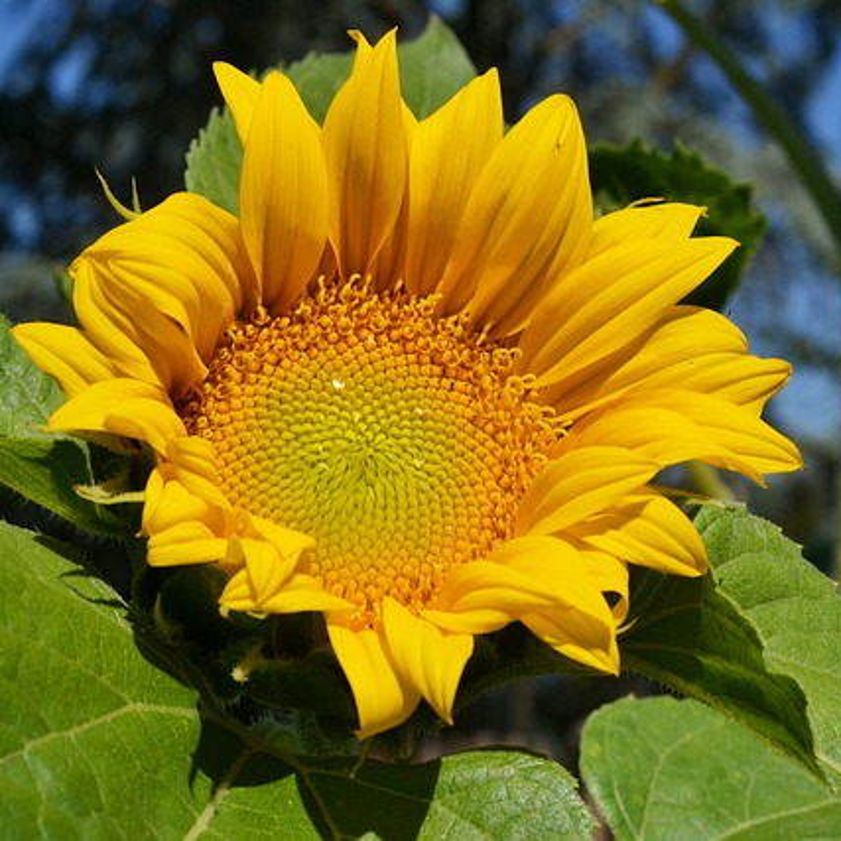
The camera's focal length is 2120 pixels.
**Depth-wise, which is further back, the flower center disc or the green leaf at pixel (318, 91)?**
the green leaf

**Work out whether the surface at (341, 268) or the surface at (631, 517) is the more distant one.**
the surface at (341, 268)

**Calculate the distance from the green leaf at pixel (318, 91) to the surface at (186, 587). Use centimeters.**
approx. 17.0 centimetres

**Tell me the distance from the camera to the yellow petal at pixel (367, 158). Use centimeters.**
approx. 44.9 centimetres

**Find the depth of the sunflower at pixel (412, 377). Use centimeters.**
approx. 47.2 centimetres

**Where along the depth axis is the surface at (186, 587), counting from the camera, in centimeters?**
approx. 40.8 centimetres

**What's the spatial distance between the yellow petal at pixel (367, 158) and the sunflower at pixel (412, 377), in centimeters?**
approx. 5.2 centimetres

**Say how far the surface at (192, 367) is from the flower center disc at pixel (375, 438). Use centimeters.**
approx. 4.2 centimetres

